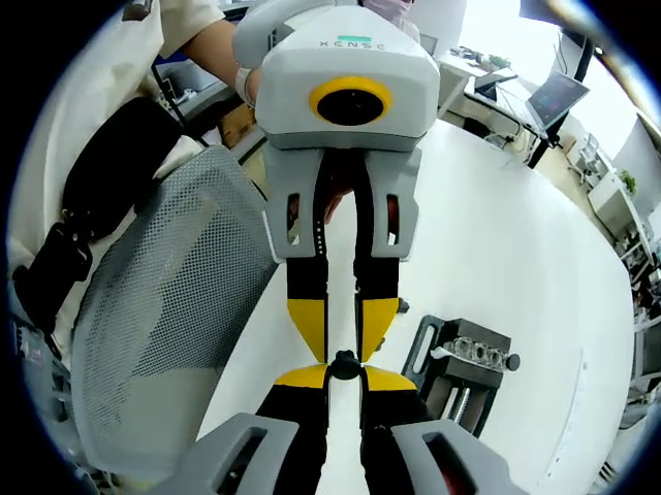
Query: If I drew a straight line from the point at <200, 322> to the point at <186, 358>, how long would it be (centimetres)?
Result: I'd say 6.1 cm.
Query: What is the depth value of the point at <390, 332> (centimetres)?
Result: Roughly 23.2 cm from the viewpoint.
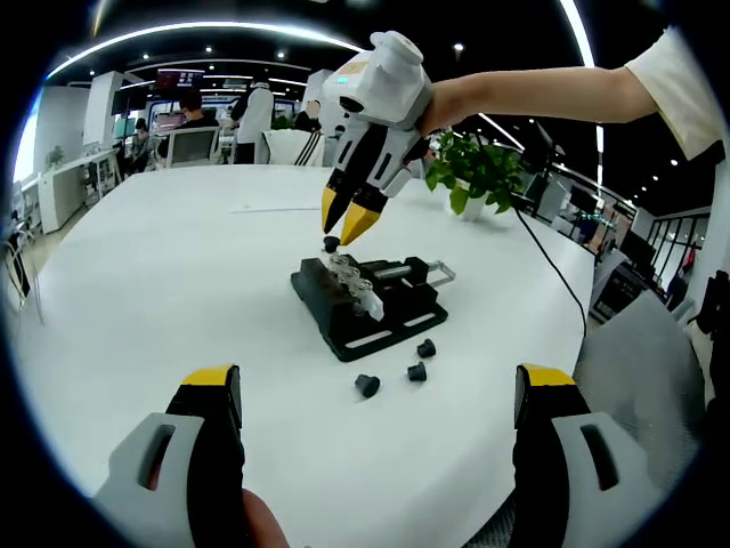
Query: If I drew a straight line from the point at <262, 224> to the point at <213, 202>, how long would it be (centimetres)?
Result: I'd say 19.0 cm.
Query: What is the depth value of the point at <262, 224> (centimetres)?
Result: Roughly 42.0 cm from the viewpoint.
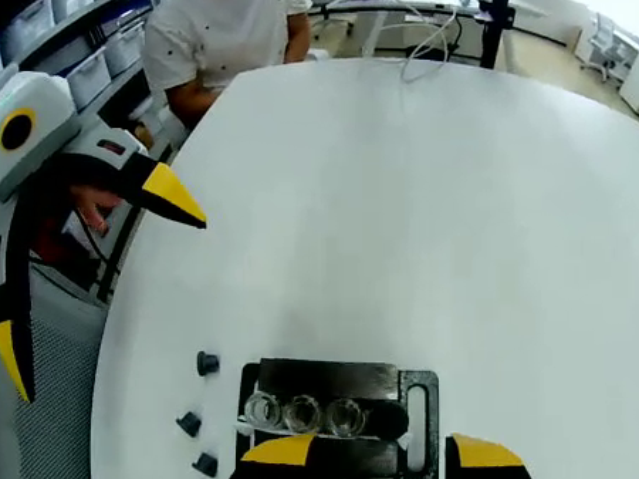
Query: If I drew a straight line from the point at <519, 248> to the point at <154, 230>, how long would it be (centimetres)?
Result: I'd say 36.8 cm.
Query: What is the depth value of the point at <154, 230> (centimetres)?
Result: Roughly 30.5 cm from the viewpoint.
